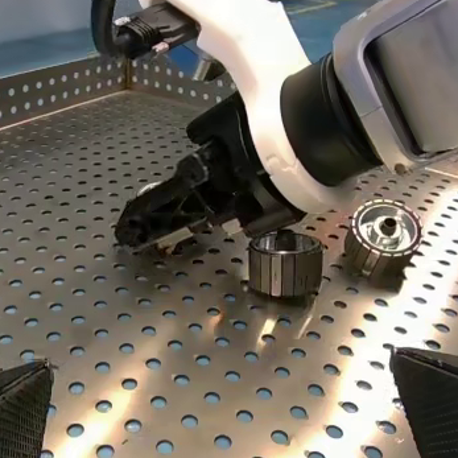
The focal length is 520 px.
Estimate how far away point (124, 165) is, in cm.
40.6
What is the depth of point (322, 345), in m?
0.254
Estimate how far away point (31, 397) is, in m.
0.094
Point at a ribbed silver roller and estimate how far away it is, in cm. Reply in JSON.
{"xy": [384, 236], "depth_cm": 29.0}
